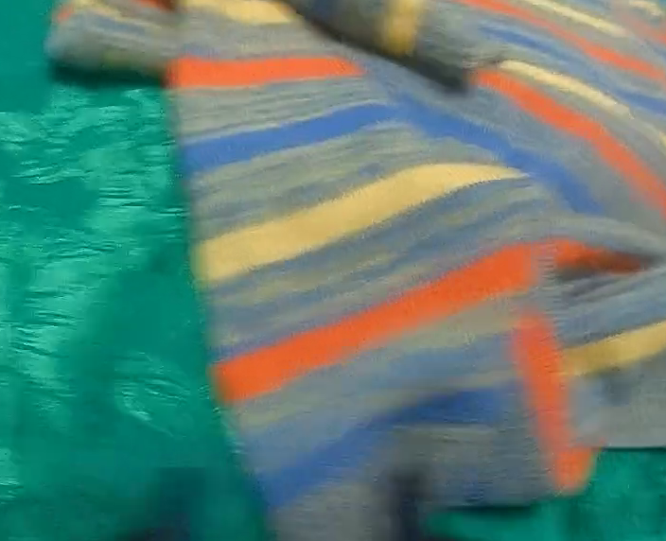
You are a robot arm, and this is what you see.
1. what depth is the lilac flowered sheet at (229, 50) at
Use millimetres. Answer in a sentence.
I can't find the lilac flowered sheet in this picture.
2. What's the length of the vector from the surface at (365, 131) to the surface at (144, 447) (millimetres)? Tell me briefly.
About 88 mm apart.
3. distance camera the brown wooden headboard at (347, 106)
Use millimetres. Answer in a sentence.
I'd need a view that shows the brown wooden headboard, and this one doesn't.
4. Looking at this photo, is the surface at (191, 504) farther from the camera than the striped sweater at (391, 203)?
No.
